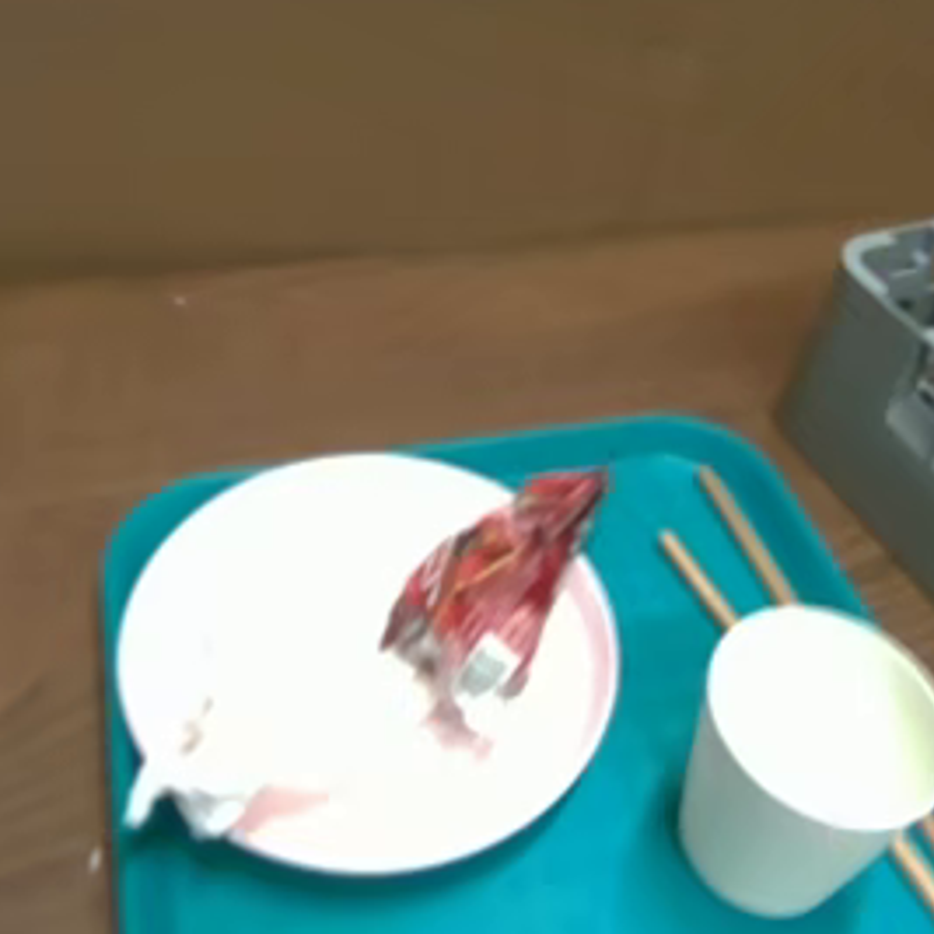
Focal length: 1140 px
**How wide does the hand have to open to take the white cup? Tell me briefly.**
Best guess: 99 millimetres.

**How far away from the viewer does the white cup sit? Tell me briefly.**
Looks like 352 millimetres.

